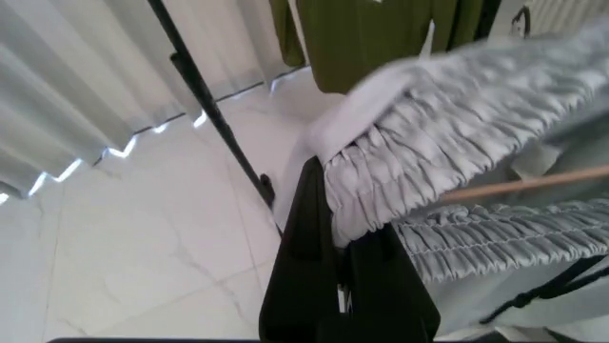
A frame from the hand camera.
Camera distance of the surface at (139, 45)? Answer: 49.4 in
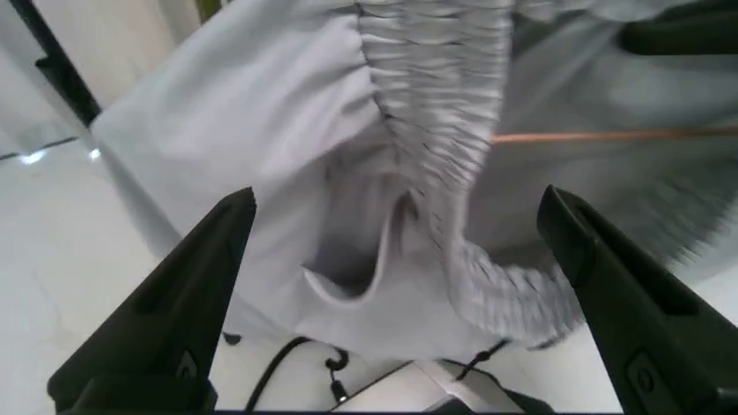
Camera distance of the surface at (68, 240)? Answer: 45.8 in
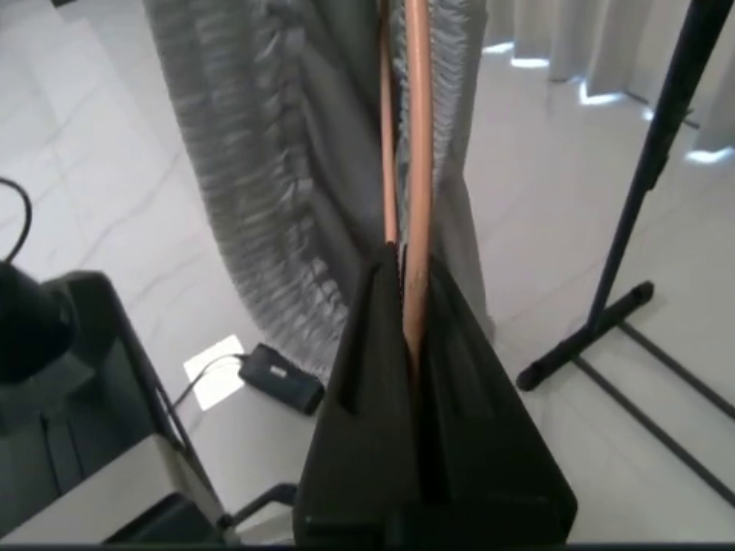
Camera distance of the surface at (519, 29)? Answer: 69.3 in
